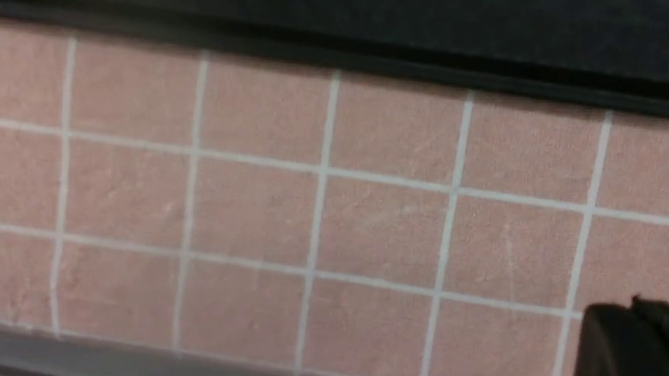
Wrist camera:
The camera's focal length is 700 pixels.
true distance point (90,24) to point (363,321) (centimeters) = 14.7
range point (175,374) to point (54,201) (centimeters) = 8.2
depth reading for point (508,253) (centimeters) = 25.4
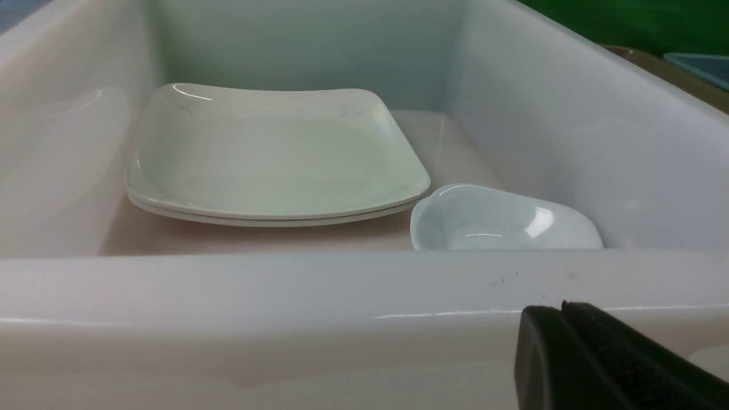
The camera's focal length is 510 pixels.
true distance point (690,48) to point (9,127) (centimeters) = 74.6
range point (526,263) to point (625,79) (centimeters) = 27.2
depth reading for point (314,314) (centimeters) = 14.0
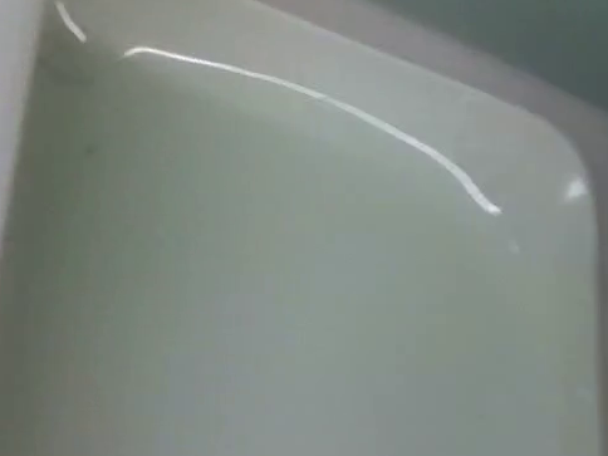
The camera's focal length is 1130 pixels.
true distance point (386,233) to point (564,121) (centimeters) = 12.2
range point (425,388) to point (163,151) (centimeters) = 12.6
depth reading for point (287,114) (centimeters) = 41.3
